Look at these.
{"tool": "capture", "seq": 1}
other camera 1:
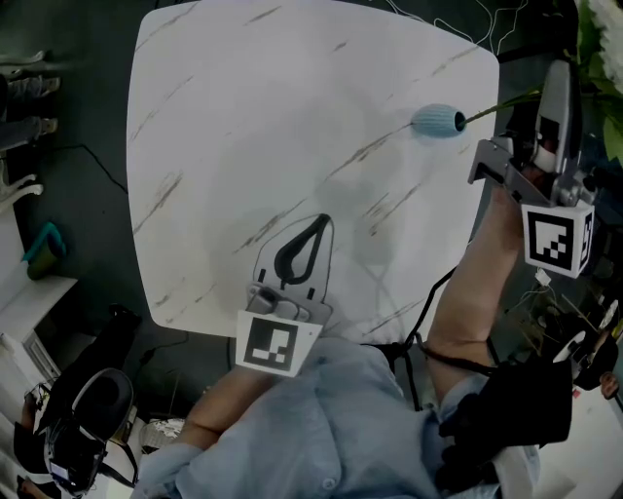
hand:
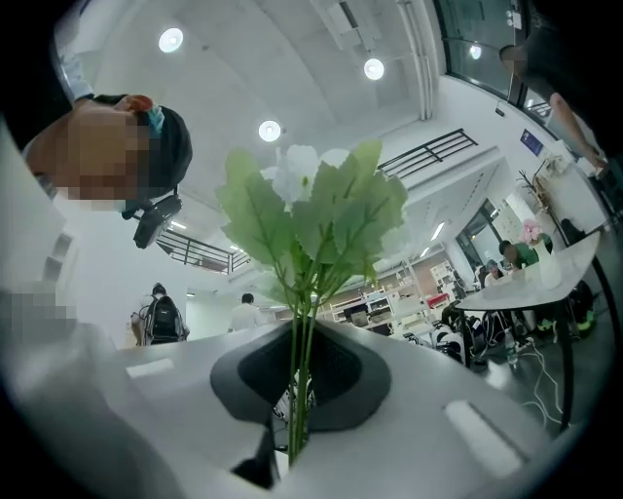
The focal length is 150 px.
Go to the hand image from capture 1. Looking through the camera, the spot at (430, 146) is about 2.4 meters away.
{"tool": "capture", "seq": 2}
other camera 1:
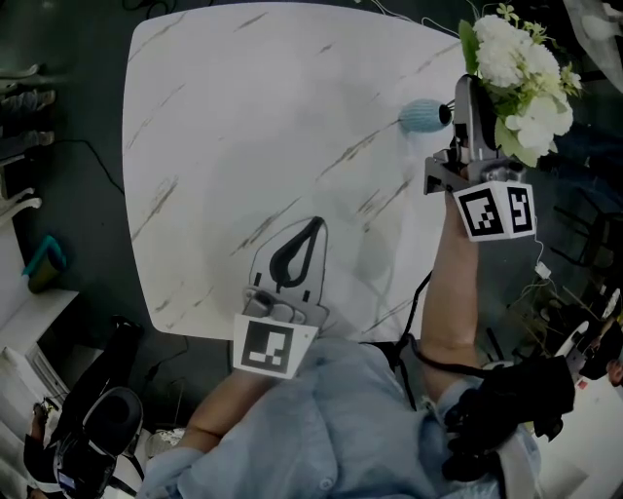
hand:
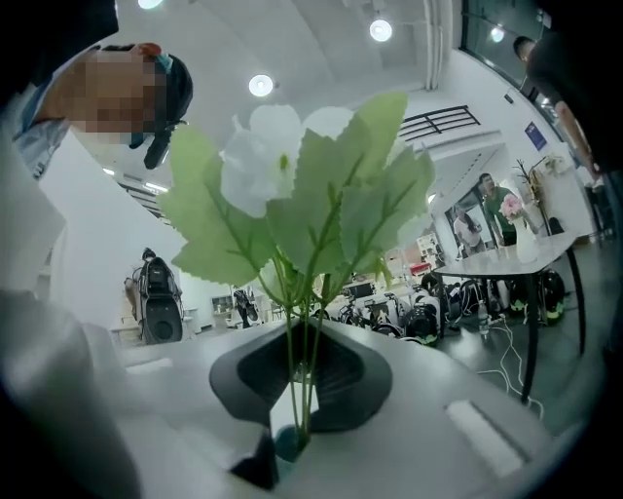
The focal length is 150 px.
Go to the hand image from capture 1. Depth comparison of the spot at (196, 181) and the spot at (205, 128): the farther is the spot at (196, 181).
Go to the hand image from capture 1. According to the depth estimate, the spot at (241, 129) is 3.4 meters from the camera.
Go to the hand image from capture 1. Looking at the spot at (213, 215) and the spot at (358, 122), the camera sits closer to the spot at (358, 122).
